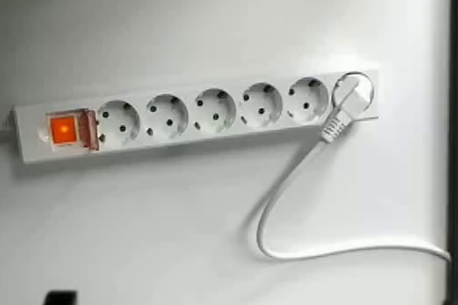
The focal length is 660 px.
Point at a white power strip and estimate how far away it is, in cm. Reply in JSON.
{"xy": [105, 124], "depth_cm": 57.5}
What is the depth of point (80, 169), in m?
0.606
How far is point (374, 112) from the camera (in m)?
0.618
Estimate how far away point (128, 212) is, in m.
0.625
